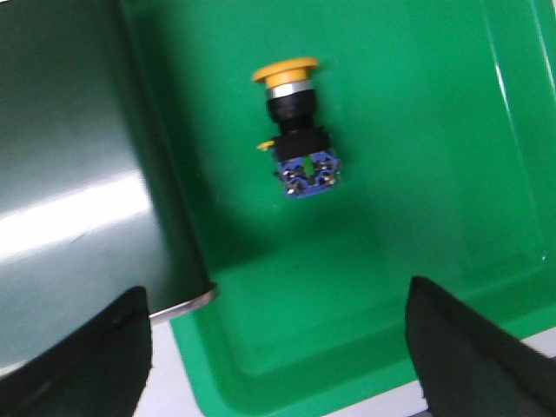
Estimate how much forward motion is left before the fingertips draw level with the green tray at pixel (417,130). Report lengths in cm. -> 17.3
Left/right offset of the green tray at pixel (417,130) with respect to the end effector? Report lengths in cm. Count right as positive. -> 8.6
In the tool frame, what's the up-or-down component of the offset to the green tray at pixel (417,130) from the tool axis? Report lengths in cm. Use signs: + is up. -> 1.6
